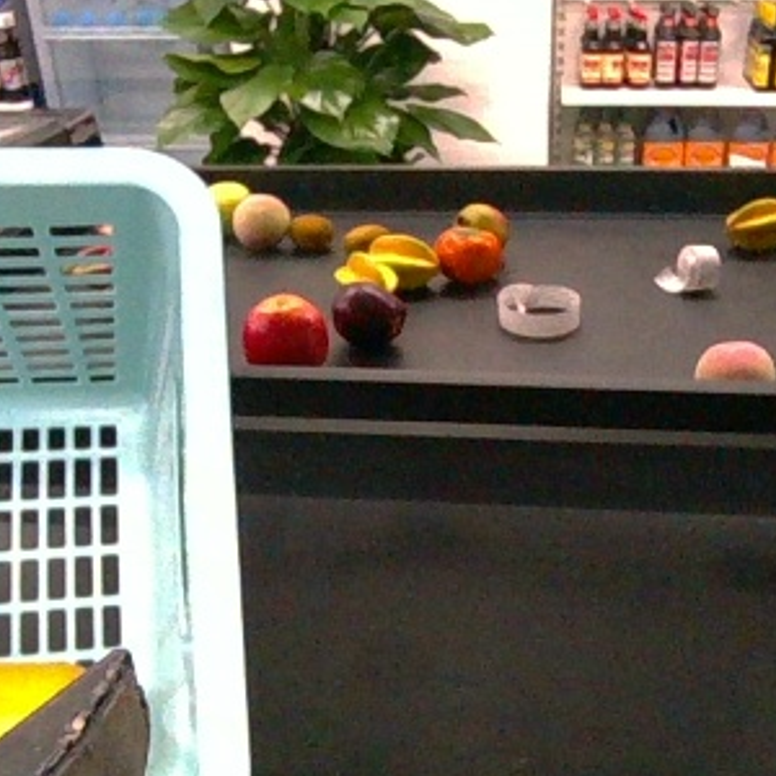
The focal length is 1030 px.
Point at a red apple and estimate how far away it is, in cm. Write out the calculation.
Position in the image: (283, 334)
Endpoints: (244, 329), (327, 329)
Apparent span = 327 - 244 = 83 px
Physical span ~ 9.1 cm
Depth = focal length * physical span / apparent span = 1030 * 9.1 / 83 = 112.9 cm
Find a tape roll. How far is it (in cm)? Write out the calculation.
Position in the image: (541, 314)
Endpoints: (497, 310), (580, 310)
Apparent span = 580 - 497 = 83 px
Physical span ~ 9.9 cm
Depth = focal length * physical span / apparent span = 1030 * 9.9 / 83 = 122.9 cm
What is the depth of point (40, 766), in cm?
7.9
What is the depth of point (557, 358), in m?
1.159
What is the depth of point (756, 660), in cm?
72.8
